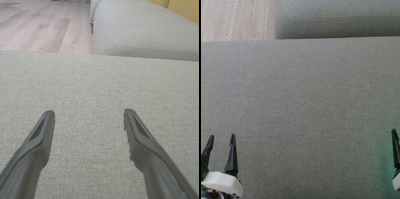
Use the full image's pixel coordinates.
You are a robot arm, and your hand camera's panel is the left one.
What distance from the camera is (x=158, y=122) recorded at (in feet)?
0.82

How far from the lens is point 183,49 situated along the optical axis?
0.66 meters

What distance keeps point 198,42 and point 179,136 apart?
0.61 metres

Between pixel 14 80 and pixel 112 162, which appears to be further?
pixel 14 80

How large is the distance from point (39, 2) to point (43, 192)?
3.59 m

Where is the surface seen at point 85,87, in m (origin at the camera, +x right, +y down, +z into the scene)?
(-0.024, -0.020, 0.302)

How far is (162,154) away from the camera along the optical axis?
0.07 m

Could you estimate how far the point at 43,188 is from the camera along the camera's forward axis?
16.8 centimetres

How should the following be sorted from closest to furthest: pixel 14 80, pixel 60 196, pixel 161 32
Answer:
pixel 60 196 → pixel 14 80 → pixel 161 32

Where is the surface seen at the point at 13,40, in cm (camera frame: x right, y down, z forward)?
(-73.3, -50.5, 146.2)

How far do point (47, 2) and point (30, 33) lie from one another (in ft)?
6.05

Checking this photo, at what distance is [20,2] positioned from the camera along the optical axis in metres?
2.86

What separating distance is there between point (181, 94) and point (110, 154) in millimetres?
181

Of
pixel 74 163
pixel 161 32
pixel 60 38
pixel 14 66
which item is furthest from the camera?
pixel 60 38

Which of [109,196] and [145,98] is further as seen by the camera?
[145,98]

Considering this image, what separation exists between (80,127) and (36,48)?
1.33 metres

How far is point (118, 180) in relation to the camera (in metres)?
0.18

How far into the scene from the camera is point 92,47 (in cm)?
152.8

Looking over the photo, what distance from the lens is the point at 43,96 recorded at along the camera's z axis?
27.3cm

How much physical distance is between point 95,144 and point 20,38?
62.12 inches

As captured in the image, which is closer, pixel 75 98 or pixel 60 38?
pixel 75 98

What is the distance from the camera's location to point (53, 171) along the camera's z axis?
0.595 ft

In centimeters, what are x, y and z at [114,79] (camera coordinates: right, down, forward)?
(2.7, -3.7, 33.4)
